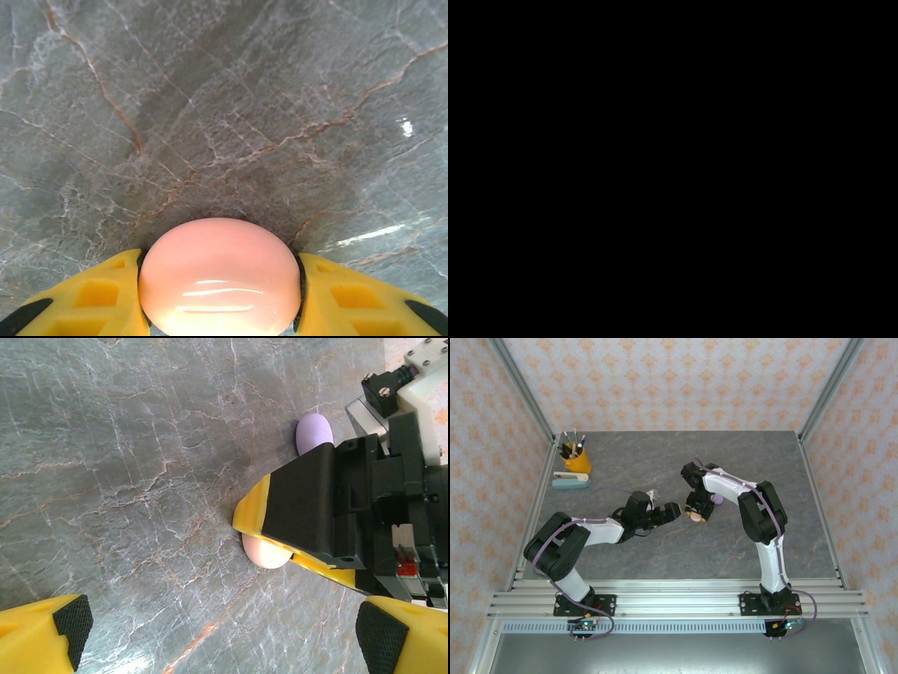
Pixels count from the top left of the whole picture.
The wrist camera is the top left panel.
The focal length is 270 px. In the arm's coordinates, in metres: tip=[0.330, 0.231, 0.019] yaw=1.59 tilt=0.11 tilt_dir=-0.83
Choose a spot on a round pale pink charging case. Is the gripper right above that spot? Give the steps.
Round pale pink charging case: pixel (220, 276)
Going straight down, the gripper lands at: (228, 268)
Error right in the image ≈ -0.001 m
Error up in the image ≈ 0.015 m, after correcting for the viewing angle (in raw pixels, the point is below the landing spot)
Image right, in the arm's axes = (cos(yaw), sin(yaw)) = (cos(1.59), sin(1.59)) = (-0.019, 1.000)
Image up, in the arm's axes = (-sin(yaw), cos(yaw)) = (-1.000, -0.019)
Move = error right · image right + error up · image up = -0.001 · (-0.019, 1.000) + 0.015 · (-1.000, -0.019) = (-0.015, -0.001) m
New position = tip + move = (0.330, 0.231) + (-0.015, -0.001) = (0.315, 0.230) m
Length of the move = √((-0.015)² + (-0.001)²) = 0.015 m
Lined up (within 0.02 m)? 0.015 < 0.02, so yes
